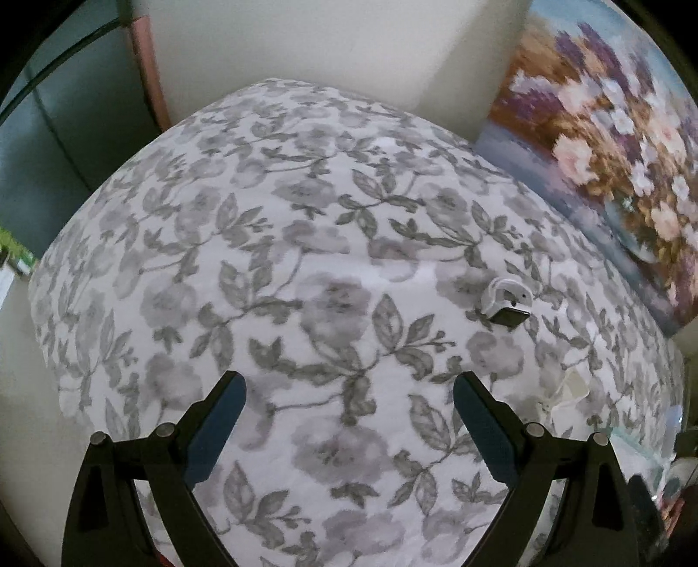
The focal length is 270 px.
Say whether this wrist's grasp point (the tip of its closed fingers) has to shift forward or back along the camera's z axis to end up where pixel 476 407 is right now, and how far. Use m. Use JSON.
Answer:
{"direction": "back", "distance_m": 0.044}

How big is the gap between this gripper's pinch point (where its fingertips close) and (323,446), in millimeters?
97

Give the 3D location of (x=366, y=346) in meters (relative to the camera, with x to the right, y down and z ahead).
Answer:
(0.015, 0.039, 0.219)

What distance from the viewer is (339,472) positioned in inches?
6.92

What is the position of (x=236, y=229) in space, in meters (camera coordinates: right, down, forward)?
(-0.118, -0.074, 0.259)

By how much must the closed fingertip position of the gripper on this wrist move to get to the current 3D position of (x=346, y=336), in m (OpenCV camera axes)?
(-0.001, -0.004, 0.091)

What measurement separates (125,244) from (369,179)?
32.1 centimetres

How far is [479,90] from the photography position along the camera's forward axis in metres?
0.312

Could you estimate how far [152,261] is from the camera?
0.239 metres

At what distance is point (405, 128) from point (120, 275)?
0.456 m

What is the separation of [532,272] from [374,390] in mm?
231

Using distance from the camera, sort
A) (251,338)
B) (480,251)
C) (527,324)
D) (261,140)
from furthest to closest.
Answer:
(261,140) → (480,251) → (527,324) → (251,338)

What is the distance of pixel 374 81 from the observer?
1.294ft

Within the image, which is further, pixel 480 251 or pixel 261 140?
pixel 261 140

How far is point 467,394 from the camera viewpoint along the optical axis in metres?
0.097

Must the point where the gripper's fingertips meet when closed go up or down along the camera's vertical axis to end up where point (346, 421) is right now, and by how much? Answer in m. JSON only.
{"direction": "down", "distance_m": 0.060}

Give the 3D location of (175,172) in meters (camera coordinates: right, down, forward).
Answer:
(-0.252, -0.187, 0.300)

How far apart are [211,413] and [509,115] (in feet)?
1.535

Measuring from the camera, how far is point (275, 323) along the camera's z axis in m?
0.221

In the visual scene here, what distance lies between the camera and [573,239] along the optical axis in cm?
29.7

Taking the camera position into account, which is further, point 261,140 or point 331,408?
point 261,140

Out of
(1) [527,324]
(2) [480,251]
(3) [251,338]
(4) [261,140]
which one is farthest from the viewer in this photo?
(4) [261,140]

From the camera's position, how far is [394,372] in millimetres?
211

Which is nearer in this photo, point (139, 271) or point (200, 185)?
point (139, 271)

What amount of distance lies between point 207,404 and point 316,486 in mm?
142

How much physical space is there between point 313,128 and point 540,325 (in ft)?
1.328

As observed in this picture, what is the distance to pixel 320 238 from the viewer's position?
0.258 metres
